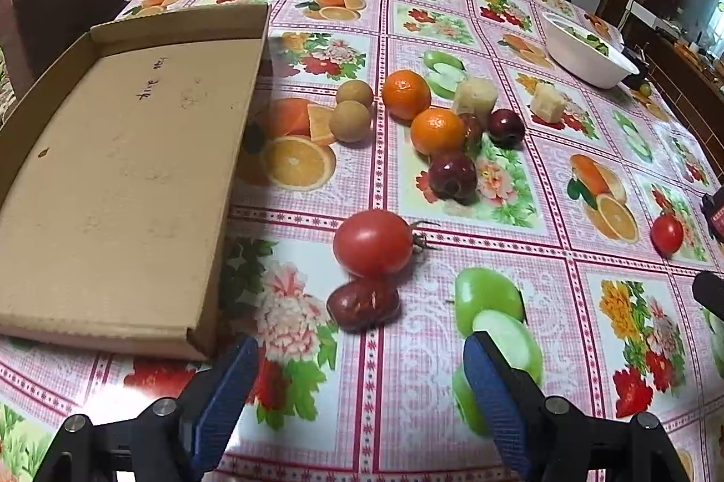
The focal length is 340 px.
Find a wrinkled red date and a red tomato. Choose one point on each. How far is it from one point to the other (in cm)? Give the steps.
Wrinkled red date: at (360, 304), depth ~ 13.9 cm
Red tomato: at (372, 244), depth ~ 14.4 cm
Difference across the image ~ 2.5 cm
Depth difference = 14.4 - 13.9 = 0.5 cm
Total distance = sqrt(difference across the image**2 + depth difference**2) = sqrt(2.5**2 + 0.5**2) = 2.5 cm
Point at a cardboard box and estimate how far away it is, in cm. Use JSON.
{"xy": [89, 222], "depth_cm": 15.2}
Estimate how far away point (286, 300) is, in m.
0.153
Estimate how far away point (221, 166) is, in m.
0.184
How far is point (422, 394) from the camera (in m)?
0.136
